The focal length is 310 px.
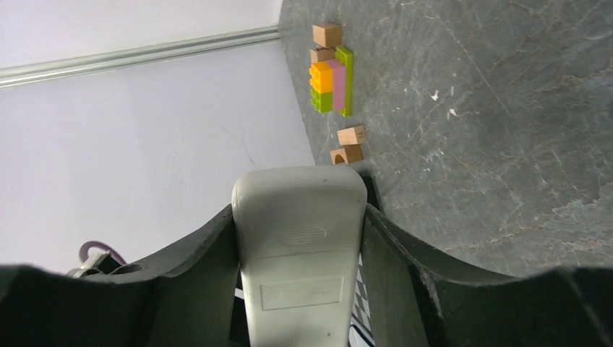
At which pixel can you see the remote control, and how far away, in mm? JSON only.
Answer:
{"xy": [300, 253], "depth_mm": 130}

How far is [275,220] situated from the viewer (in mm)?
121

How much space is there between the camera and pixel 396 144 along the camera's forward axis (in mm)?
364

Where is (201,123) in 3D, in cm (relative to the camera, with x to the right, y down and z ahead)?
(-26.6, -13.0, 80.0)

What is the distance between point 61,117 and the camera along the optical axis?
74.3 centimetres

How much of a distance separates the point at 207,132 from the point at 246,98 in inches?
5.28

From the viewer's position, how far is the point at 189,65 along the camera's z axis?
2.641 feet

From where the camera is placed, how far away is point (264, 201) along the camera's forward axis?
0.117 m

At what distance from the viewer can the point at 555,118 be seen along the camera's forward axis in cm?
18.0

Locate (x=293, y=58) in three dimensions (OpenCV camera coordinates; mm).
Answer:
(-25, -262, 703)

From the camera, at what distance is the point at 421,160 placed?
32.2 centimetres

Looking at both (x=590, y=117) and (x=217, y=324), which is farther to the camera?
(x=590, y=117)

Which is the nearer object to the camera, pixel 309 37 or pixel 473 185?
pixel 473 185

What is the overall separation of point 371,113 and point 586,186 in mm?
258

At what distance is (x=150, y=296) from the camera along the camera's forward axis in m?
0.057

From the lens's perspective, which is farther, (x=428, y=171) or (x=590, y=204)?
(x=428, y=171)

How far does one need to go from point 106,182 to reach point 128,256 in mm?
185

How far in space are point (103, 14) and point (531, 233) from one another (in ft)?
2.581
